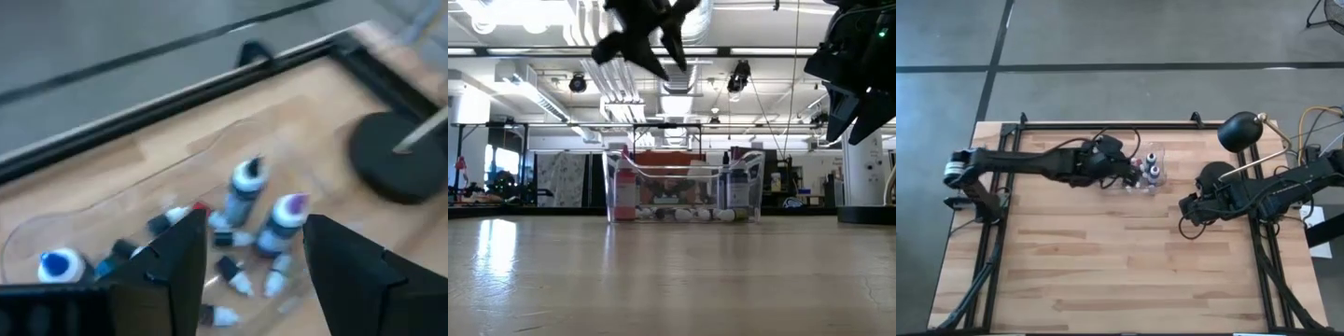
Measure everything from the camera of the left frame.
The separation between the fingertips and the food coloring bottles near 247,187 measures 16.9 cm.
